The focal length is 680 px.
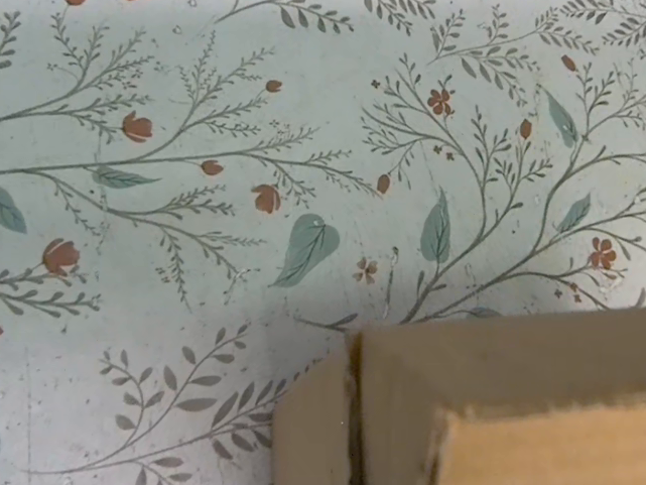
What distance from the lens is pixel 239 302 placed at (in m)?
0.267

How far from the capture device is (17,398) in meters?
0.240

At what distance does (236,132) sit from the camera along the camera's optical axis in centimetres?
28.1

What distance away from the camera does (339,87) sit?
300 millimetres

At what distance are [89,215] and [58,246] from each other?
0.014 m

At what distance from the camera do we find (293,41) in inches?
11.75

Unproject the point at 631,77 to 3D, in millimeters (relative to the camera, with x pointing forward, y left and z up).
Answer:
(356, -172, 86)

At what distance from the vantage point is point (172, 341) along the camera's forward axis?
0.844 ft

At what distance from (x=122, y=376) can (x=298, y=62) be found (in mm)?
139

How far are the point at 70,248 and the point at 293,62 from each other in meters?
0.116

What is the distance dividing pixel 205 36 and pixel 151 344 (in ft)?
0.391

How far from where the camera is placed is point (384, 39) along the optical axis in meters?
0.312

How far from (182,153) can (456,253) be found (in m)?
0.123

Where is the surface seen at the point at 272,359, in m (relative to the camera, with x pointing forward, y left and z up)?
(0.266, 0.017, -0.040)

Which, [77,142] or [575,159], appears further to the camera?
[575,159]

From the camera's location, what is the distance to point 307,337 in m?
0.272

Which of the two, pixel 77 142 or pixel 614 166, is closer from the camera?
pixel 77 142

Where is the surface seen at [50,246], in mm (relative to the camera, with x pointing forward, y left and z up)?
(252, 94, 0)

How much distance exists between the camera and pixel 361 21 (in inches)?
12.24
